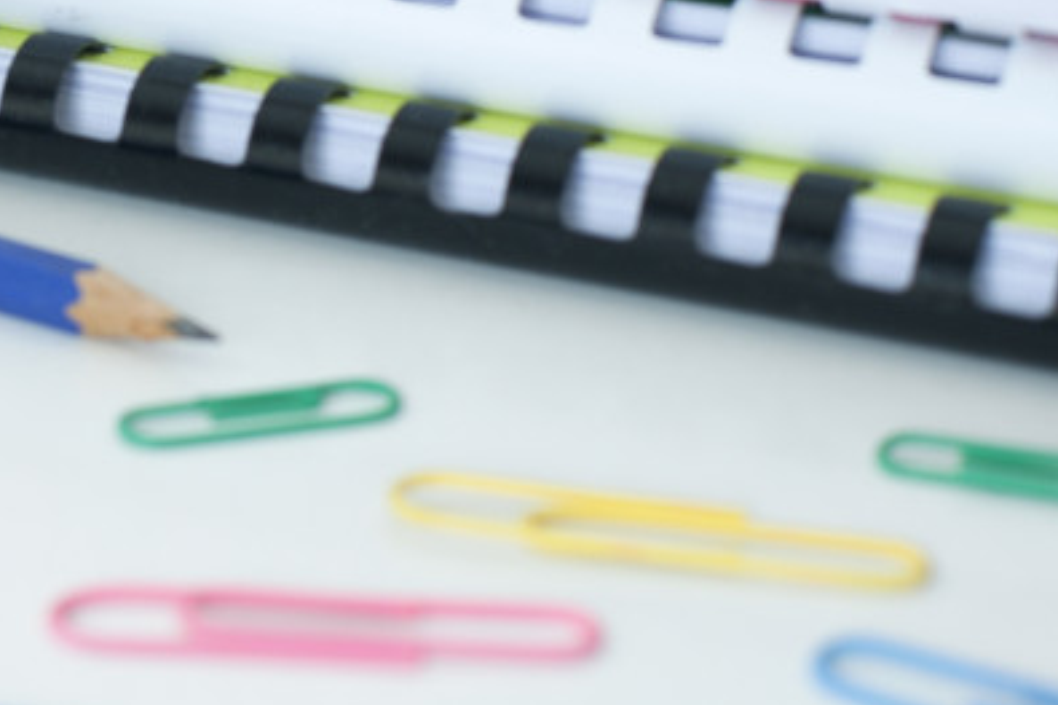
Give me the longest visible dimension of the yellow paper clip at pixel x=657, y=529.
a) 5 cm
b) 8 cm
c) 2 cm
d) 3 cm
a
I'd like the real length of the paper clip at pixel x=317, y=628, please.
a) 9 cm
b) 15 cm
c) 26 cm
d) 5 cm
d
